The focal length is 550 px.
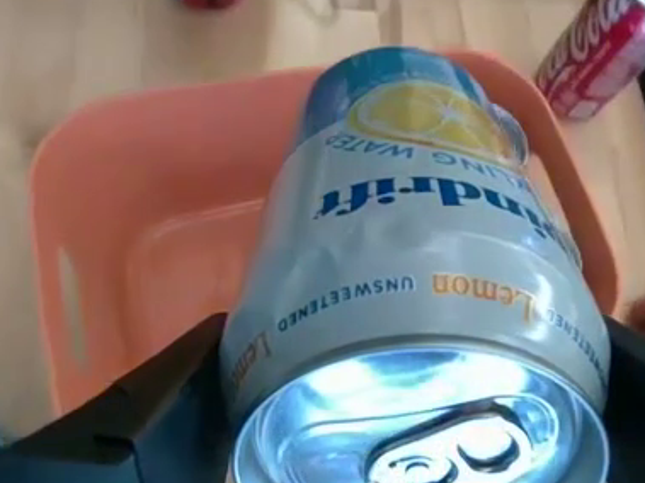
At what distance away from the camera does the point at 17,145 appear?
0.399 metres

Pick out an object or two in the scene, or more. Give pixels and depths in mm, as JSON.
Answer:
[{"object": "silver-and-blue lemon soda can", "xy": [414, 356], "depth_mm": 69}]

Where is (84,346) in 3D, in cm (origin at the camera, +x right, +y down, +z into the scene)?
(-11.3, 5.0, 27.0)

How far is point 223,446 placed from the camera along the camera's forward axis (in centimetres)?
9.0

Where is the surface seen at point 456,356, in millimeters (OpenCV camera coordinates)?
(17, 15, 69)

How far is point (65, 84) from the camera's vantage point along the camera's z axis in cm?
42.1

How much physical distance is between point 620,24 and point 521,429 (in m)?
0.383

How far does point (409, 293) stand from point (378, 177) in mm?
25

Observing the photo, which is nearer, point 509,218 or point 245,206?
point 509,218

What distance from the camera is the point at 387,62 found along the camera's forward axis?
0.422ft

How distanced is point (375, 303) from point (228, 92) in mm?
251

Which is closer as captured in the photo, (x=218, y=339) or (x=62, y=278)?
(x=218, y=339)

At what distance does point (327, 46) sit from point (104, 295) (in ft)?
0.876

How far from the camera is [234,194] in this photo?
15.23 inches

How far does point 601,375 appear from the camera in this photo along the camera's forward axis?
77mm

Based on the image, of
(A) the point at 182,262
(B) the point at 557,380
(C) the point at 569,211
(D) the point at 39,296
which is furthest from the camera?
(A) the point at 182,262

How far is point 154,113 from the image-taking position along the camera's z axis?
296 mm

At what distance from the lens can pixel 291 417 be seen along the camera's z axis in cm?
7.7
